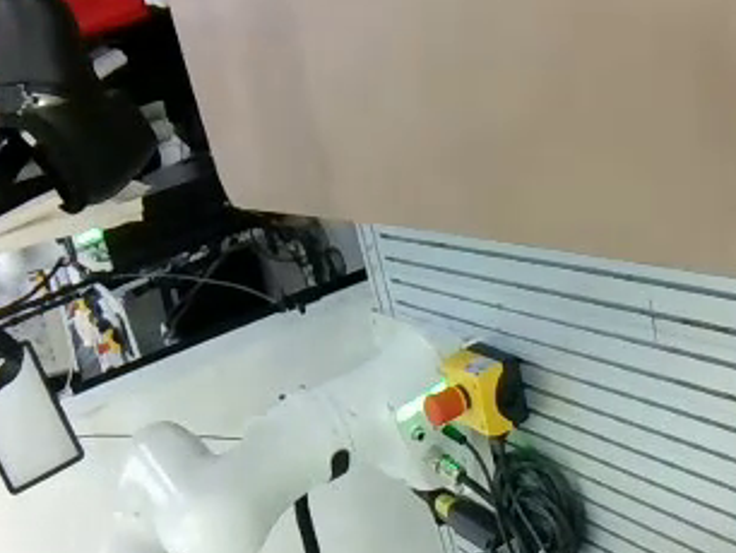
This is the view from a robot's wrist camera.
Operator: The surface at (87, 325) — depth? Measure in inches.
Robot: About 137.9 in.
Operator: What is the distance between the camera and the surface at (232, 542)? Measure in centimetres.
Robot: About 88.9 cm.
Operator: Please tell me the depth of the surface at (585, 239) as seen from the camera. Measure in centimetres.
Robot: About 54.5 cm.
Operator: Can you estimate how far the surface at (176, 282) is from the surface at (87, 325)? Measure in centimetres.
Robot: About 48.4 cm.
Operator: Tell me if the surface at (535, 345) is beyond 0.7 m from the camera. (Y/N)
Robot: Y.
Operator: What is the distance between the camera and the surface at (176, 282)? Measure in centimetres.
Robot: About 383.2 cm.
